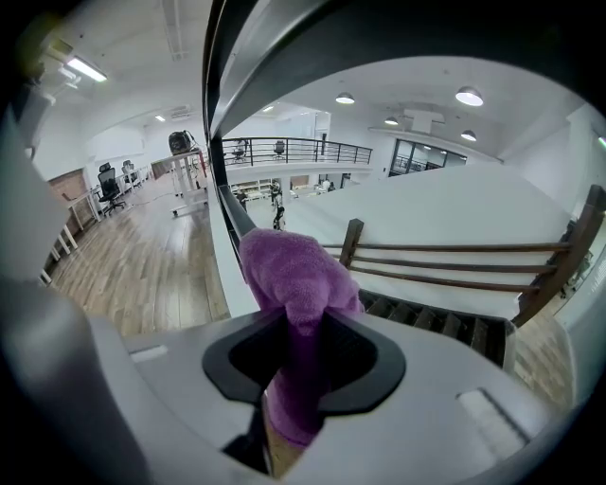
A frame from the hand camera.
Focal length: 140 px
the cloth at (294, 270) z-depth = 4 in
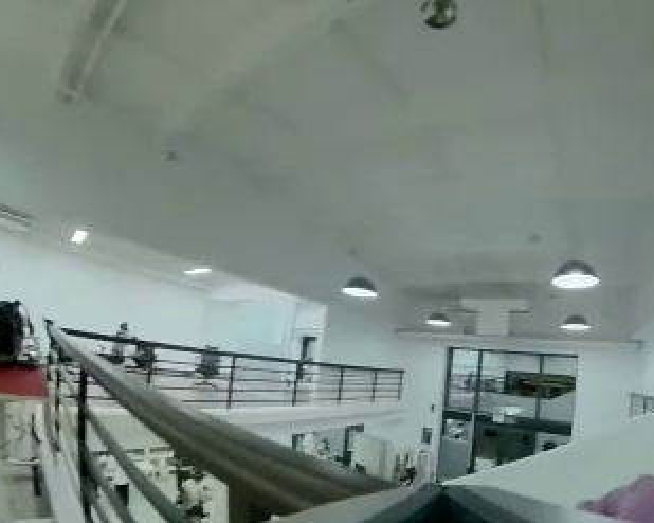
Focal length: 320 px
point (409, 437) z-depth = 290 in
